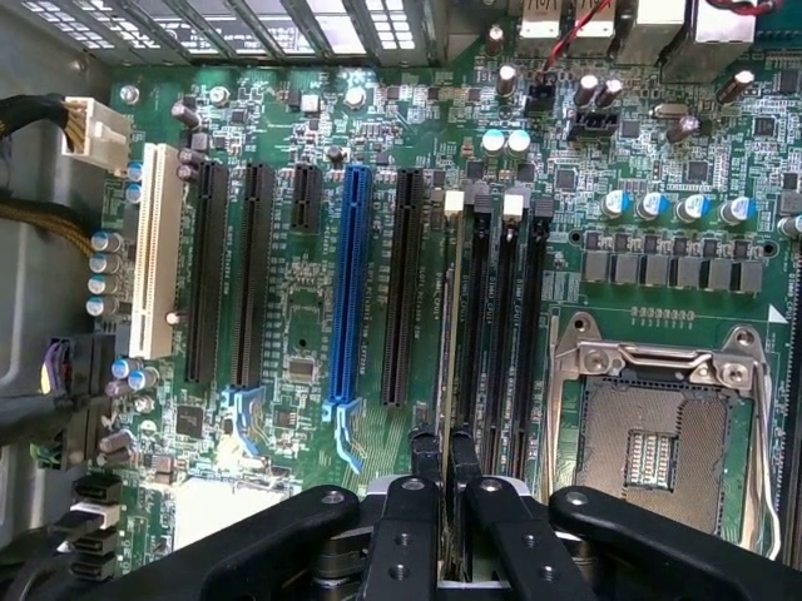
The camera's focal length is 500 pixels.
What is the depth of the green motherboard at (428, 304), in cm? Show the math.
Real size ≈ 21.6 cm
Edge pixels: (218, 311), (791, 293)
Size in pixels = √((791 - 218)² + (311 - 293)²) = 573 px
Distance = focal length × real size / size in pixels = 500 × 21.6 / 573 = 18.8 cm
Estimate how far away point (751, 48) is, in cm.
17.3
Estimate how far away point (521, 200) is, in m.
0.168
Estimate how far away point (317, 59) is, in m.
0.195
